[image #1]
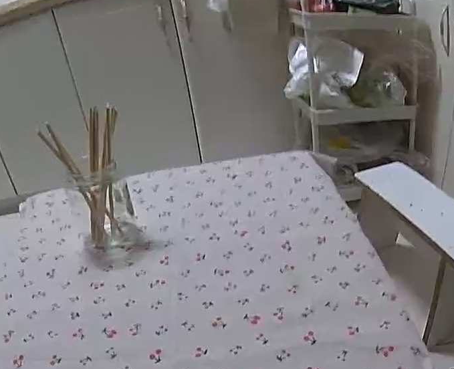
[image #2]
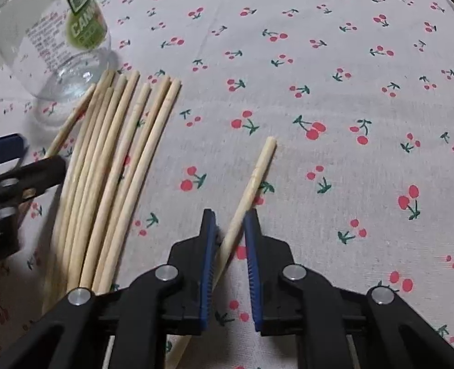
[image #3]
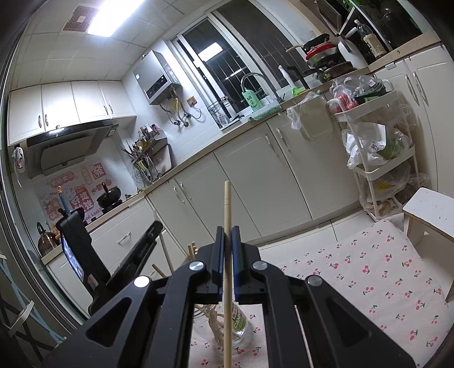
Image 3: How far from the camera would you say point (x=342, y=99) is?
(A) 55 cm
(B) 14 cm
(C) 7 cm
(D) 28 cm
(A)
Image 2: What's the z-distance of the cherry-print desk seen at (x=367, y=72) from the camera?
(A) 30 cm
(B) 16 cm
(B)
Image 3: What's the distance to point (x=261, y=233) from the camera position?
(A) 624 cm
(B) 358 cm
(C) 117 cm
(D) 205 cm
(C)
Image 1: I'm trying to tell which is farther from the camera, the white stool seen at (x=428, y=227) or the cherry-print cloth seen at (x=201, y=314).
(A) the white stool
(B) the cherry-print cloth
(A)
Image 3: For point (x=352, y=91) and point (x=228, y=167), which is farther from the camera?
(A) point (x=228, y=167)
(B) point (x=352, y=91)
(A)
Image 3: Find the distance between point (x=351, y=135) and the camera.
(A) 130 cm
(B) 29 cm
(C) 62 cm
(C)
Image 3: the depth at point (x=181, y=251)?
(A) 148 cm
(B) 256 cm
(A)
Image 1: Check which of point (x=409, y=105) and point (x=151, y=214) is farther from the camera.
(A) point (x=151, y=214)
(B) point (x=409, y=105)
(B)
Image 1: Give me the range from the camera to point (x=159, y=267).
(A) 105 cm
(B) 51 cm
(B)
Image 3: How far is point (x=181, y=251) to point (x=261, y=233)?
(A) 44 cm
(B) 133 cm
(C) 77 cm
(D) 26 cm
(C)
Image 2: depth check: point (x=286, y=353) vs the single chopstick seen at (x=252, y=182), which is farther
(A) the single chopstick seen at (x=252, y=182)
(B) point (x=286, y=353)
(A)
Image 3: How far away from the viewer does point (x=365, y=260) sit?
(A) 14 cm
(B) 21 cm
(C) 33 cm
(B)
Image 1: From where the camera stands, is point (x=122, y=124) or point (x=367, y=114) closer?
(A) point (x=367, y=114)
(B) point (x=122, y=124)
(A)
